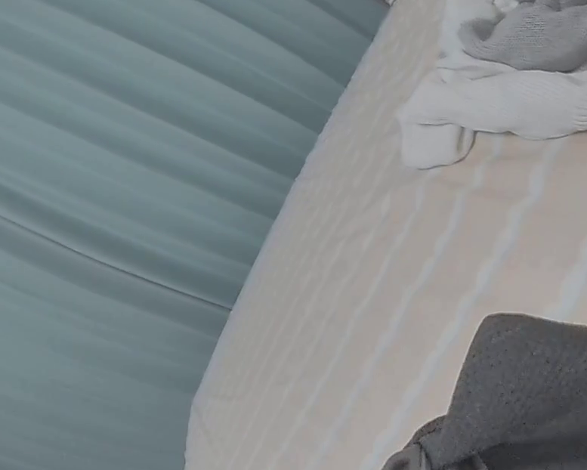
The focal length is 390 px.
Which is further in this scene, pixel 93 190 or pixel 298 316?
pixel 93 190

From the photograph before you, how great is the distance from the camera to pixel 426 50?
22.91 inches

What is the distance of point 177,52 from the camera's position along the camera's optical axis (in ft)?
4.401

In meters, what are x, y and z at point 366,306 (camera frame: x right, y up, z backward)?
(0.080, -0.080, -0.429)

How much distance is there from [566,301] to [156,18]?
1506mm

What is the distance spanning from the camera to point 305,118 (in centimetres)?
144.8

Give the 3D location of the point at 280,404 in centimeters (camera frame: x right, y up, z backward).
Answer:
(-2.8, -25.0, -56.7)

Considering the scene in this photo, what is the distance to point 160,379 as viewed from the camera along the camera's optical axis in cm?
172.5

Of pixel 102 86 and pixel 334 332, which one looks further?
pixel 102 86

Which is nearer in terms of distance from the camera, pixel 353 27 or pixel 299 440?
pixel 299 440

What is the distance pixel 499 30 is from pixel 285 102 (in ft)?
4.052

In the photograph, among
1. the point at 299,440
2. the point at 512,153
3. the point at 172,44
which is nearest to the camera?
the point at 512,153

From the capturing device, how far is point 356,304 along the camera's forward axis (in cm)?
45.4

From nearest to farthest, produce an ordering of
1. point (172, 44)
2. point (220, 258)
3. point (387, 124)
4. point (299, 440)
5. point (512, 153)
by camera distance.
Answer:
point (512, 153) → point (299, 440) → point (387, 124) → point (172, 44) → point (220, 258)

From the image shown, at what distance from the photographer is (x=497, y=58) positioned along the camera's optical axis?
0.263m

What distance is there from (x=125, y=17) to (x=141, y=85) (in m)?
0.244

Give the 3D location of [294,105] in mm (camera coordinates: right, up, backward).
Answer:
(-11, 472, -1432)

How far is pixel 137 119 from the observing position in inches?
54.80

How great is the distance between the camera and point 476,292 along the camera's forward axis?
26.8cm

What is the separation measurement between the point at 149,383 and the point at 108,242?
2.151ft

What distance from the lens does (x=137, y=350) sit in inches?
65.52

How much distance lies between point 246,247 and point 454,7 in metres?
1.335

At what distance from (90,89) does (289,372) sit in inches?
49.85
